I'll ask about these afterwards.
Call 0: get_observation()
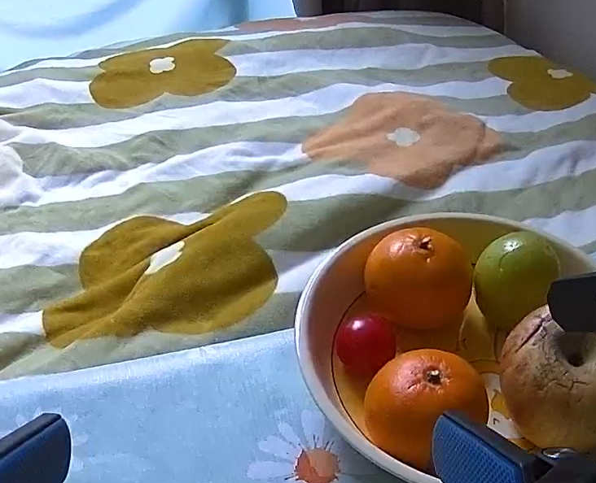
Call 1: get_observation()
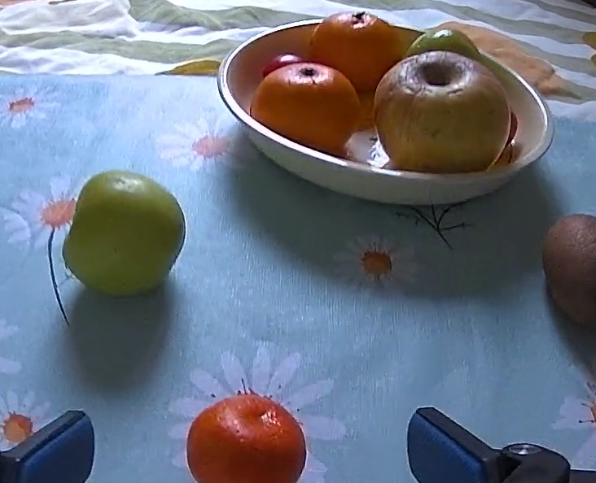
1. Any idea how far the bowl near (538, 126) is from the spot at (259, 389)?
231 mm
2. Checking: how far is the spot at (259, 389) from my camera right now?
228 mm
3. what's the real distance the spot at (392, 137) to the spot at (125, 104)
185 mm
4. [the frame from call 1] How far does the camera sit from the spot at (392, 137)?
297 mm
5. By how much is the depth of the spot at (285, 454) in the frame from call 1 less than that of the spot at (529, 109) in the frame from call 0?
779 mm
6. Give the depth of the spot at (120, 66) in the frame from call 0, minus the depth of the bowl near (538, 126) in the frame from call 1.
740 mm
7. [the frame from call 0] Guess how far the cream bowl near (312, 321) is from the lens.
314 mm
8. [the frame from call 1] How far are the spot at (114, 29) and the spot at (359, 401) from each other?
865 mm
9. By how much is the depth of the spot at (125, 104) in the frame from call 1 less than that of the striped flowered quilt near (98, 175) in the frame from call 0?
452 mm
